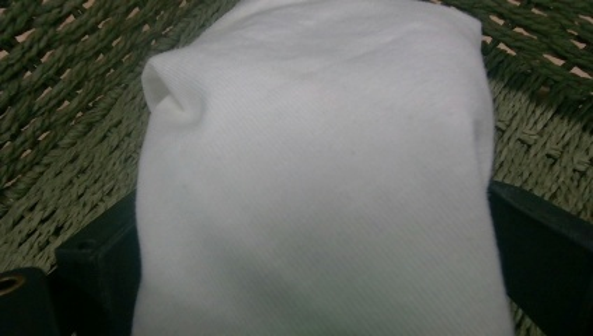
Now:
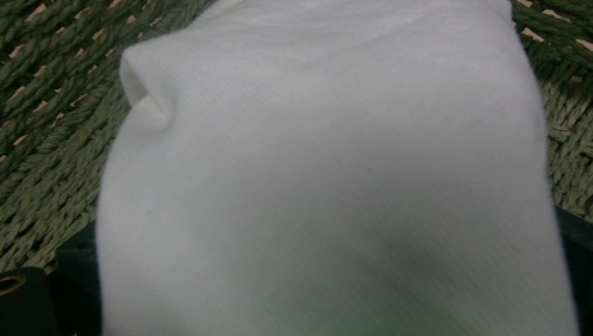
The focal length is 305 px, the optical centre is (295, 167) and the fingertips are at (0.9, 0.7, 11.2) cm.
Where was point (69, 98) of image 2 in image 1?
[88, 98]
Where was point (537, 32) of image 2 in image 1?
[510, 47]
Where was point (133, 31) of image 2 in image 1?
[147, 39]
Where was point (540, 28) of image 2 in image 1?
[512, 44]
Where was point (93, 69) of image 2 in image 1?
[110, 72]
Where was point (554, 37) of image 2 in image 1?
[524, 51]
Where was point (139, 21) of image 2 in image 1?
[152, 30]
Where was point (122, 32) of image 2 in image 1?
[138, 40]
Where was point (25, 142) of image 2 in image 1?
[48, 137]
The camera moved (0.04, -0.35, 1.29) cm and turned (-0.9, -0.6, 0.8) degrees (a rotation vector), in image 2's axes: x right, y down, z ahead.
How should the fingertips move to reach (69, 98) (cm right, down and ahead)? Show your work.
Match in image 1: (88, 98)
Lens distortion: small
Without the rotation = (88, 98) rotated by (0.9, 0.6, -0.8) degrees = (91, 96)
Disparity in x = 91 - 69 = 22 px
Pixels from centre = 91 - 295 = -204 px
Depth = (focal length · move right - pixels from centre · move ahead) / disparity = (305 · 0.04 - (-204) · 1.29) / 22 = (12.2 - (-263.16)) / 22 = 275.36 / 22 = 12.5 cm
Right of the camera ≈ -9.4 cm
Down from the camera ≈ -2.9 cm
Offset = (right, down, depth) - fingertips = (-9.4, -2.9, 12.5) - (0.9, 0.7, 11.2) = (-10.3, -3.6, 1.3) cm
If I closed now, would that point be between the fingertips? no
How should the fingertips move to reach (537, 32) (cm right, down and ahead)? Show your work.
Match in image 1: (510, 47)
Lens distortion: small
Without the rotation = (510, 47) rotated by (0.9, 0.6, -0.8) degrees = (514, 37)
Disparity in x = 514 - 537 = -23 px
Pixels from centre = 514 - 295 = 219 px
Depth = (focal length · move right - pixels from centre · move ahead) / disparity = (305 · 0.04 - 219 · 1.29) / (-23) = (12.2 - 282.51) / (-23) = -270.31 / (-23) = 11.8 cm
Right of the camera ≈ 9.5 cm
Down from the camera ≈ -5.3 cm
Offset = (right, down, depth) - fingertips = (9.5, -5.3, 11.8) - (0.9, 0.7, 11.2) = (8.6, -6.0, 0.6) cm
If I closed now, would that point be between the fingertips? no
